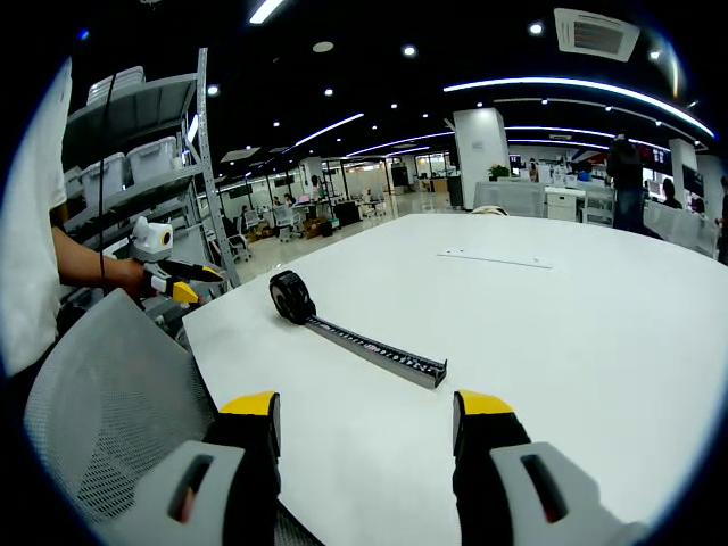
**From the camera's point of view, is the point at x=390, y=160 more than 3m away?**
Yes.

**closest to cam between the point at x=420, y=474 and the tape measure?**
That would be the point at x=420, y=474.

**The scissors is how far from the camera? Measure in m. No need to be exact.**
I'd need a view that shows the scissors, and this one doesn't.

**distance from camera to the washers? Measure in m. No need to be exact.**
I'd need a view that shows the washers, and this one doesn't.

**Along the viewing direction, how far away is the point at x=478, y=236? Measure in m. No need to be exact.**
0.7m, roughly.

